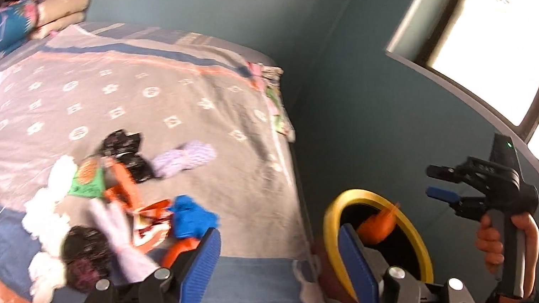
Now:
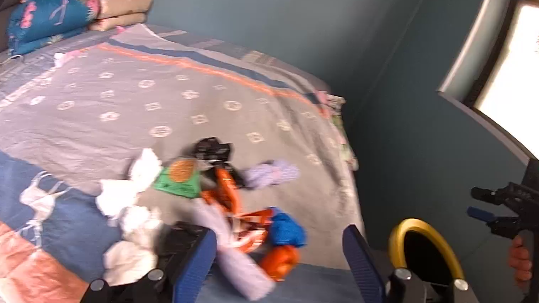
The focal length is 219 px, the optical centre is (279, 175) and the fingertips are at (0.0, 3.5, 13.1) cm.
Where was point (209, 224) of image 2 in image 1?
[102, 225]
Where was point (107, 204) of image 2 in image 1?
[29, 218]
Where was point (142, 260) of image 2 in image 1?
[54, 270]
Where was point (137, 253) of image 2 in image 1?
[50, 262]
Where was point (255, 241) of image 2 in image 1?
[160, 237]
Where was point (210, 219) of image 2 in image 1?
[104, 220]
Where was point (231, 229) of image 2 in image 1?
[133, 227]
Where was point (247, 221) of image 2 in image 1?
[146, 216]
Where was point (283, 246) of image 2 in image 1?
[185, 240]
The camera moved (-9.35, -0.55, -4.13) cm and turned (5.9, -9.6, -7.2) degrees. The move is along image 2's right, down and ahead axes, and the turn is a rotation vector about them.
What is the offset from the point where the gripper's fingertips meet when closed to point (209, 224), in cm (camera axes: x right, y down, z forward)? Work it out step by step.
In image 1: (102, 225)
Lens distortion: too large to triangulate
Estimated depth: about 27.0 cm
Right of the camera: about -9.1 cm
Down from the camera: about 6.5 cm
From the fingertips = (right, down, depth) - fingertips = (-9.1, 6.5, 27.0) - (0.0, 3.5, 13.1) = (-9.1, 3.0, 13.9) cm
Is that point where the fingertips would close? no
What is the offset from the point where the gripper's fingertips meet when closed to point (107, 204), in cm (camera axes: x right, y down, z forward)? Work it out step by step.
In image 1: (29, 218)
Lens distortion: too large to triangulate
Estimated depth: about 23.4 cm
Right of the camera: about -24.1 cm
Down from the camera: about 4.1 cm
From the fingertips = (right, down, depth) - fingertips = (-24.1, 4.1, 23.4) - (0.0, 3.5, 13.1) = (-24.1, 0.6, 10.3) cm
Is that point where the fingertips would close? no
